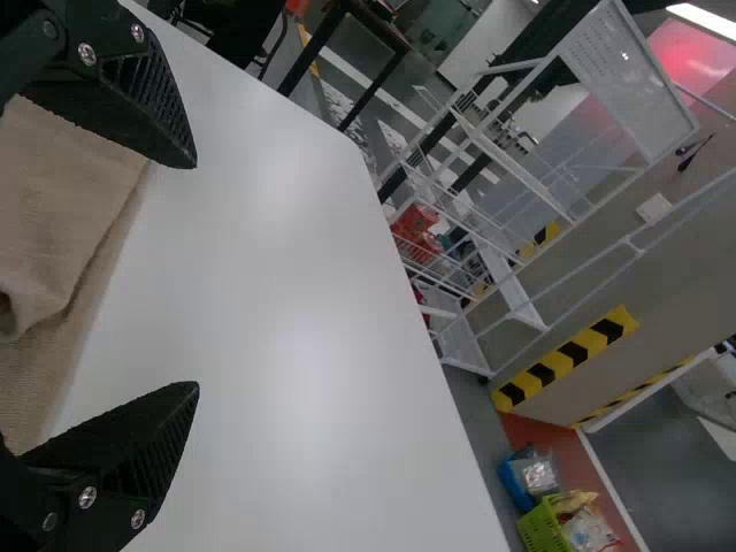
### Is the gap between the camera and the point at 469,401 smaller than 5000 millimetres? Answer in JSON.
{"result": true}

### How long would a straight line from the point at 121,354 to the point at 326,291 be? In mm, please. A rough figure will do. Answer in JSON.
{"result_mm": 262}

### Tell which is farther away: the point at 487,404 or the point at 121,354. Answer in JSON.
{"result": "point at 487,404"}

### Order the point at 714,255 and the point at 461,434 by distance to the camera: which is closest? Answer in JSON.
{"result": "point at 461,434"}

